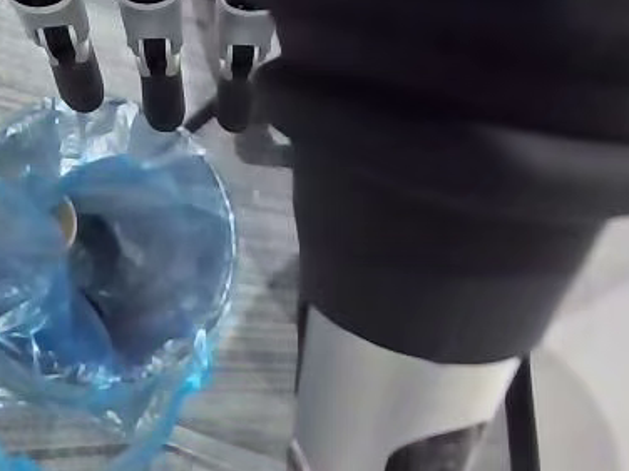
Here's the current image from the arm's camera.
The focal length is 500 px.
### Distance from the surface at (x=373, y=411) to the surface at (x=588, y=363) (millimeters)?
983 millimetres

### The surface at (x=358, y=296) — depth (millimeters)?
64 millimetres

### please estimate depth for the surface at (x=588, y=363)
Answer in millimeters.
926 millimetres

